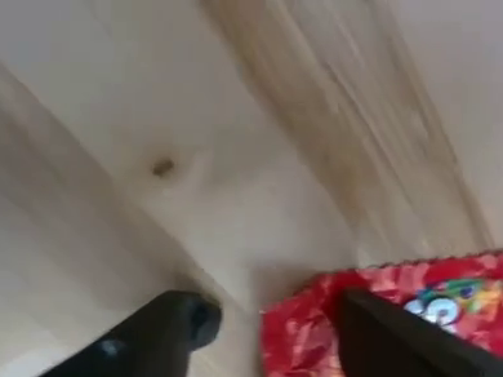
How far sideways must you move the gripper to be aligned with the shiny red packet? Right 1.7 in.
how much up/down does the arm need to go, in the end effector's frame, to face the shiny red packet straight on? Up 0.4 in.
